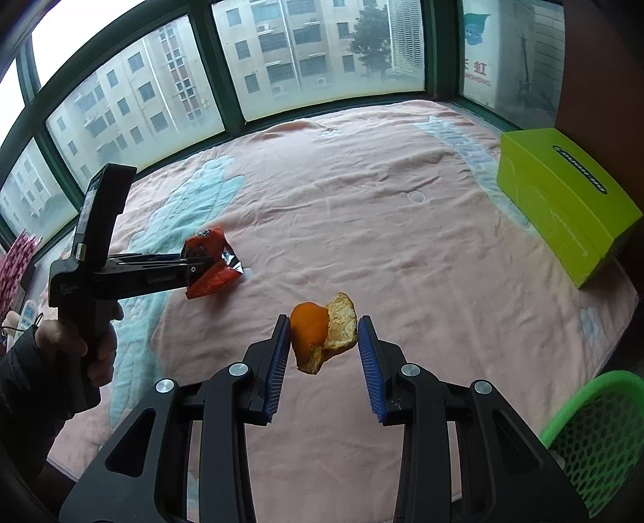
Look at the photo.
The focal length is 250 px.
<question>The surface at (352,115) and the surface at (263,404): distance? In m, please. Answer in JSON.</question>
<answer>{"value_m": 0.609}</answer>
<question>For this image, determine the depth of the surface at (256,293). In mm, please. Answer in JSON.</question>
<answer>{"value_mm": 246}</answer>
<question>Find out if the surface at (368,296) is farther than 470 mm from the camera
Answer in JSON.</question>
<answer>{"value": false}</answer>
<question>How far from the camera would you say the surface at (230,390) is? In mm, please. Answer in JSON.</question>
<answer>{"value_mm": 64}</answer>
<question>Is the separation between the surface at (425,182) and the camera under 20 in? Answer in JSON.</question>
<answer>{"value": true}</answer>
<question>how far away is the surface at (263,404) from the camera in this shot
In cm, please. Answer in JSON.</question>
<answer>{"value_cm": 6.4}</answer>
